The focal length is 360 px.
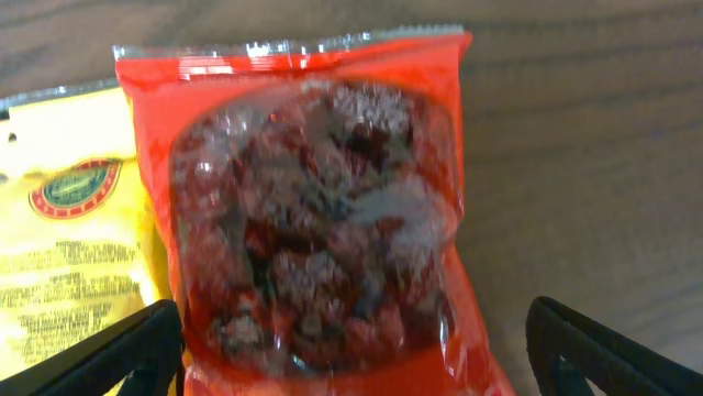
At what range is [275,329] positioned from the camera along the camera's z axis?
9.3cm

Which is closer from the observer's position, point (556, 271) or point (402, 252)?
point (402, 252)

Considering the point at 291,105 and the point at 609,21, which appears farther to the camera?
the point at 609,21

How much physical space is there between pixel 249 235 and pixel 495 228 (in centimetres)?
8.2

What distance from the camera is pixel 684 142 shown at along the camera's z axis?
0.120 meters

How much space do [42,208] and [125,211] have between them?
1.09 inches

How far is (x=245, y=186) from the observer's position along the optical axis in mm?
100

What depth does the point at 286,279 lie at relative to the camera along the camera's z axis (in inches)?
3.74

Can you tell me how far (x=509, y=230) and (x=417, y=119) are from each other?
54 millimetres

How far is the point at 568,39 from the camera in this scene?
12.9cm

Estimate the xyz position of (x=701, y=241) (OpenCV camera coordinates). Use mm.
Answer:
(116, 15, 116)

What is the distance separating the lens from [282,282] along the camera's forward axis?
95 mm

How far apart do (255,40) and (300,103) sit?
0.058 metres

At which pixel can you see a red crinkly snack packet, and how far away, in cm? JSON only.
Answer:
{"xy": [319, 220], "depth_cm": 9.7}

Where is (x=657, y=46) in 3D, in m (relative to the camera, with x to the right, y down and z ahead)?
(0.109, -0.053, 0.125)

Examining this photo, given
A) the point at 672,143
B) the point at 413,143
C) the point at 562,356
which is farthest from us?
the point at 672,143

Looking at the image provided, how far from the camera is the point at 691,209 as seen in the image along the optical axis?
4.64 inches

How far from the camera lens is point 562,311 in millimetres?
82
